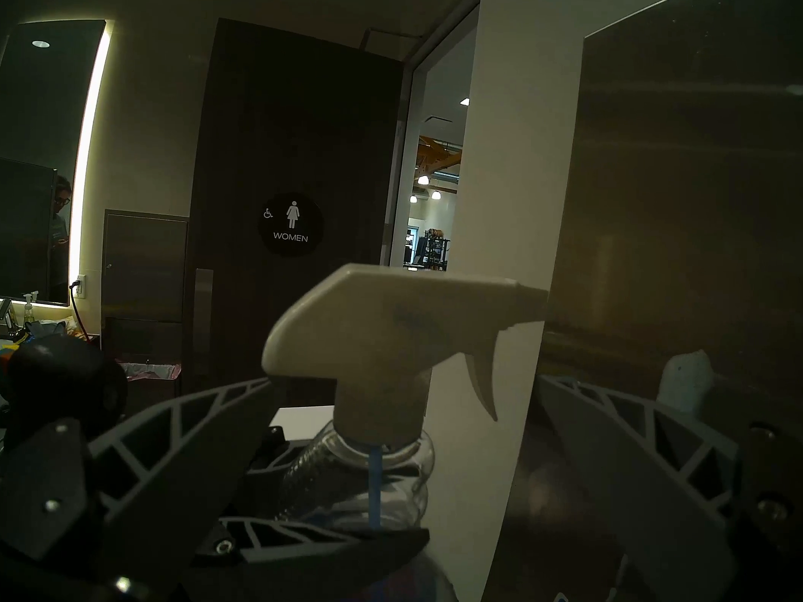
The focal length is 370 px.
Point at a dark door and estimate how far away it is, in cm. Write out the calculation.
Location: (290, 144)
Edges: (190, 204), (382, 229)
Apparent size = sqrt((382 - 190)^2 + (229 - 204)^2) = 194 px
Actual size: about 89.0 cm
Distance from the camera = focal length * actual size / apparent size = 370 * 89.0 / 194 = 169.7 cm
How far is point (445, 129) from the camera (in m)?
3.666
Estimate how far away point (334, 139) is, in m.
1.718
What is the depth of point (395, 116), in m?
1.825
